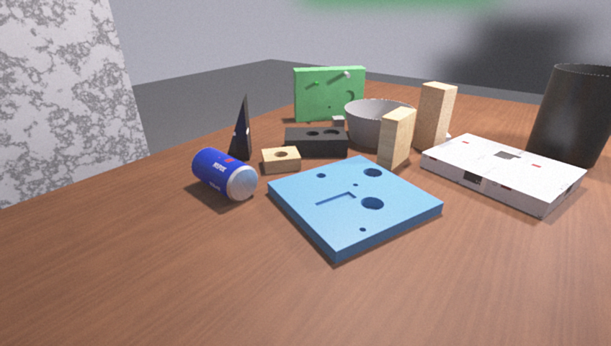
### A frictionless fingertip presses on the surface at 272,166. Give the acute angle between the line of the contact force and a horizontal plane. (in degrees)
0°.

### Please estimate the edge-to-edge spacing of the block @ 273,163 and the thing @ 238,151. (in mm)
29 mm.

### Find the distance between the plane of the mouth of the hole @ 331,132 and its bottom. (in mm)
10 mm.

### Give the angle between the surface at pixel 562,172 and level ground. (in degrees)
0°.

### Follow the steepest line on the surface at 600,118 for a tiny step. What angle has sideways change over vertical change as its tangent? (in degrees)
1°.

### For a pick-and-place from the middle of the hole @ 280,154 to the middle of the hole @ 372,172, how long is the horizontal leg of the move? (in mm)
192 mm.

